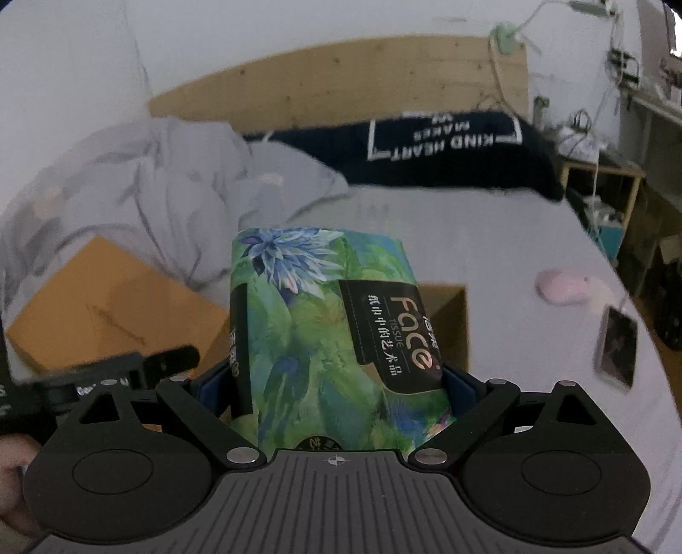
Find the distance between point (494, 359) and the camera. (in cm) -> ~40 centimeters
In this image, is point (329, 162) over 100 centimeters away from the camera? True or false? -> False
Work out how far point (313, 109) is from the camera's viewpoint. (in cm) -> ~99 centimeters
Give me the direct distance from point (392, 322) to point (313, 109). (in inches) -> ~42 inches
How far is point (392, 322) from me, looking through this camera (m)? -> ~0.12 meters
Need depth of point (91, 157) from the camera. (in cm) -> ~55 centimeters
